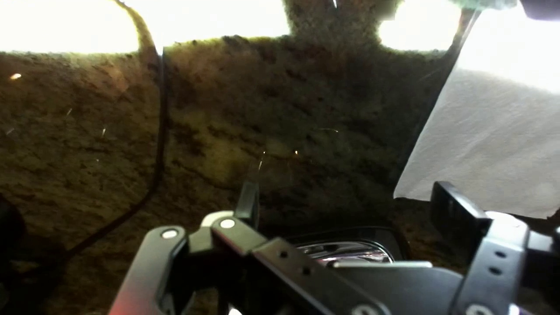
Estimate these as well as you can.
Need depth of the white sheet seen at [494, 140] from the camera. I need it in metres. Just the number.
0.248
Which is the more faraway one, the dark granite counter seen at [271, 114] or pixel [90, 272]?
pixel [90, 272]
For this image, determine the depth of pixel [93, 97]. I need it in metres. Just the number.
0.227
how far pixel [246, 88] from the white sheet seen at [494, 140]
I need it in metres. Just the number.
0.194
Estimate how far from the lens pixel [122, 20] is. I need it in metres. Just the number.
0.199
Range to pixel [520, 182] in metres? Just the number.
0.273
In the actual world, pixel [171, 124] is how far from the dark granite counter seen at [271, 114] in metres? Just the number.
0.075
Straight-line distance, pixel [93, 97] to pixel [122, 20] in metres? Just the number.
0.061
